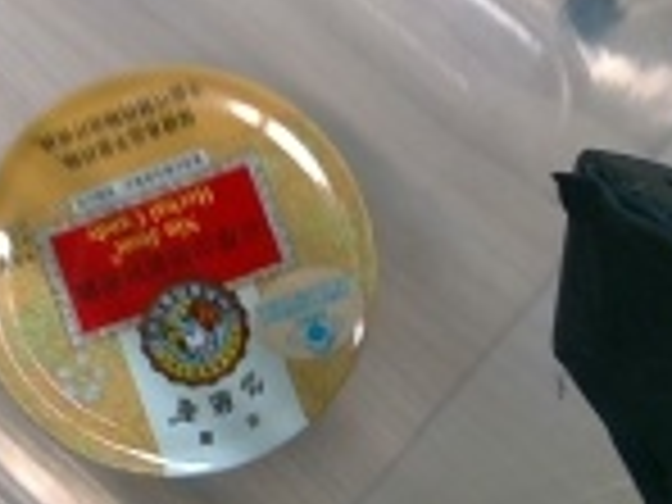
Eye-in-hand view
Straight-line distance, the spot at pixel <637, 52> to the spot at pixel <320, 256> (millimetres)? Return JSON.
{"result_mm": 82}
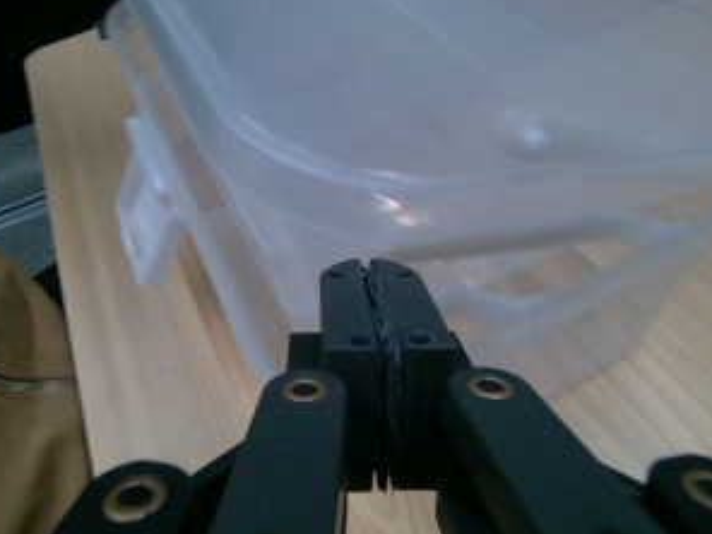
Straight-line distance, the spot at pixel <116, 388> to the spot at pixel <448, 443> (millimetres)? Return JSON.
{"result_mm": 244}
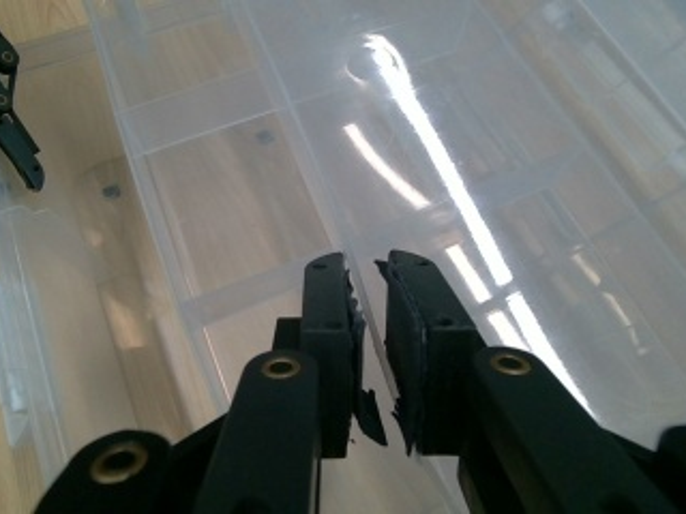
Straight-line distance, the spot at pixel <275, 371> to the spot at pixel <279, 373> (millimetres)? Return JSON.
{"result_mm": 1}
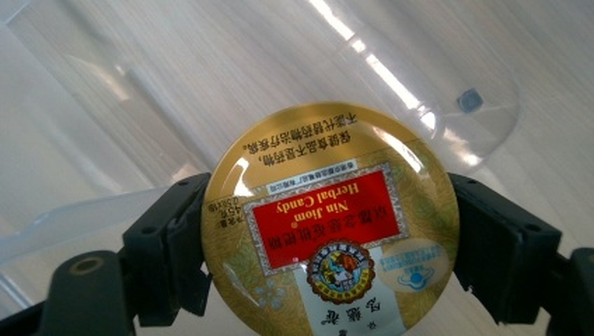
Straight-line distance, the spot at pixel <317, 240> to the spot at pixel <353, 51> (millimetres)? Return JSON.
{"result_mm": 114}
